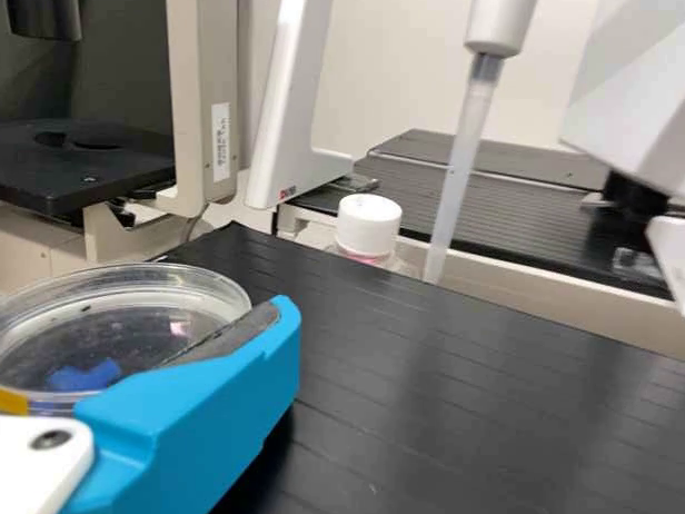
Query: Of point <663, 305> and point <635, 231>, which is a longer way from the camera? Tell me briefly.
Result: It's point <635, 231>.
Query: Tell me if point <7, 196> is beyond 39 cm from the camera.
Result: nope
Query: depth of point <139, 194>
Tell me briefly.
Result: 34.6 cm or so.
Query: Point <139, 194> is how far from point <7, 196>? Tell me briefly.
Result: Straight line: 7.7 cm.
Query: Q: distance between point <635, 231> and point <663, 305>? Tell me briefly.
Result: 14.0 cm
